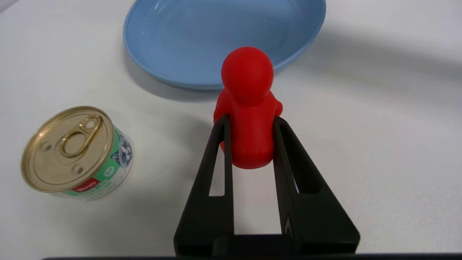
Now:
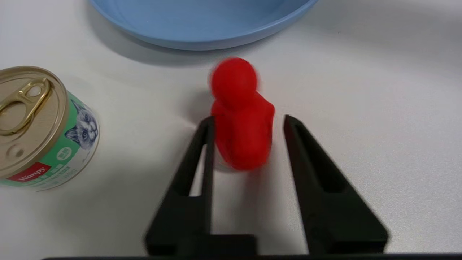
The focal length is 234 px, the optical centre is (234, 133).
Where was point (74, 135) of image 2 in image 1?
[116, 158]
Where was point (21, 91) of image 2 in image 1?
[80, 124]
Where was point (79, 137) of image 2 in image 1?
[120, 159]
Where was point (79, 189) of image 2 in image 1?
[117, 199]
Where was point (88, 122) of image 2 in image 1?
[126, 147]
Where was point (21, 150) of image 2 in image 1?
[81, 168]
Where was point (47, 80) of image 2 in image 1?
[99, 116]
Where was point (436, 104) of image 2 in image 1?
[409, 130]
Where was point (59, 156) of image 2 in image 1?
[106, 173]
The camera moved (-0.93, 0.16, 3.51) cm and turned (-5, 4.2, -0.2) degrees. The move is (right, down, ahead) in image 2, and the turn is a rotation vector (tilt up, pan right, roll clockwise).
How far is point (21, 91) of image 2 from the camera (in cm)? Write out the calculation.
In image 1: (80, 124)
Lens distortion: small
With the camera's turn undone = (80, 124) rotated by (5, -4.2, 0.2) degrees = (53, 102)
Shift in x = 53 − 21 = 32 px
Pixels from centre = 53 − 234 = -181 px
Depth = (focal length × move right − pixels from centre × move ahead) / shift = (234 × (-0.93) − (-181) × 3.51) / 32 = (-217.62 − (-635.31)) / 32 = 417.69 / 32 = 13.1 cm
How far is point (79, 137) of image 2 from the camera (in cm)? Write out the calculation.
In image 1: (120, 159)
Lens distortion: small
With the camera's turn undone = (120, 159) rotated by (5, -4.2, 0.2) degrees = (99, 139)
Shift in x = 99 − 79 = 20 px
Pixels from centre = 99 − 234 = -135 px
Depth = (focal length × move right − pixels from centre × move ahead) / shift = (234 × (-0.93) − (-135) × 3.51) / 20 = (-217.62 − (-473.85)) / 20 = 256.23 / 20 = 12.8 cm
